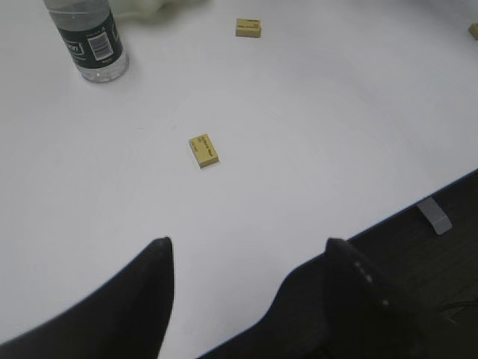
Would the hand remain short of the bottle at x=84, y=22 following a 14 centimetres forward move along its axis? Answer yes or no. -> Yes
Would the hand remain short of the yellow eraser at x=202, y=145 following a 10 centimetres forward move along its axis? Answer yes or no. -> Yes
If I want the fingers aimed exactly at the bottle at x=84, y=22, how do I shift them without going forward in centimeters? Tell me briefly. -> 15.9 centimetres left and 7.4 centimetres up, then it's aligned.
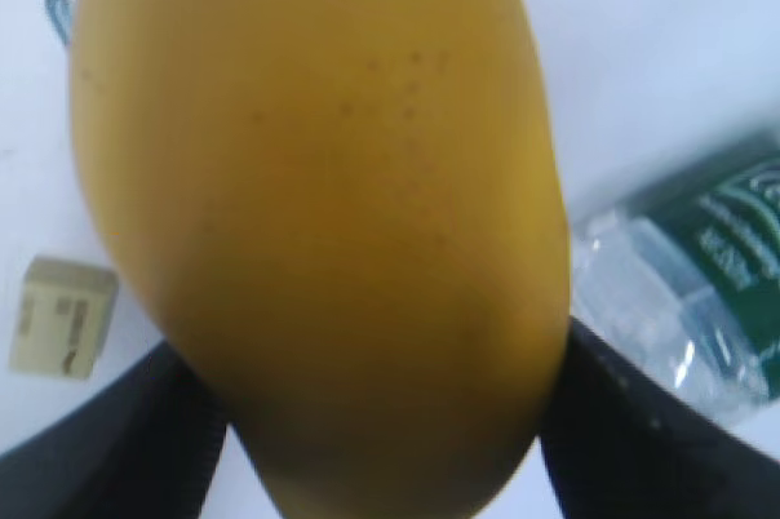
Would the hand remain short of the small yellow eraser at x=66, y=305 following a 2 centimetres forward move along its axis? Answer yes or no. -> Yes
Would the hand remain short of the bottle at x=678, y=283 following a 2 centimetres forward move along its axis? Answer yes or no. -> Yes
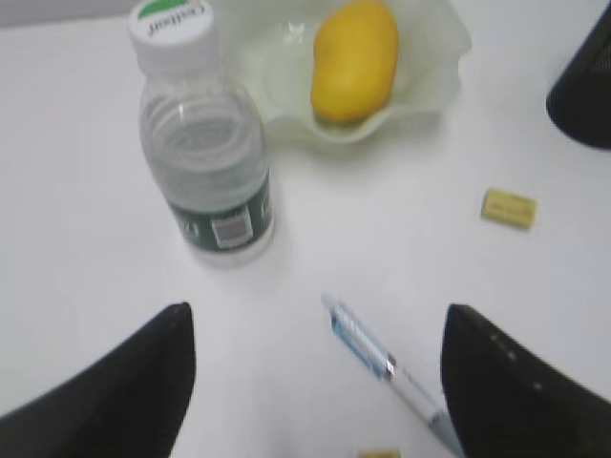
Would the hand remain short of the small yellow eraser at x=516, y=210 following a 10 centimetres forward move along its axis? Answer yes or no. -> Yes
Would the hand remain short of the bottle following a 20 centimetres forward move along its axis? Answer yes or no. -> No
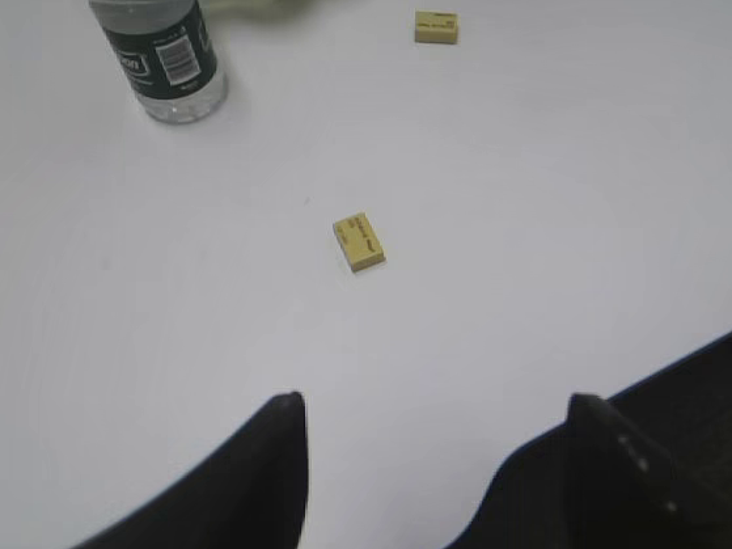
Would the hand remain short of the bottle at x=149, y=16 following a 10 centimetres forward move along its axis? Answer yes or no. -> Yes
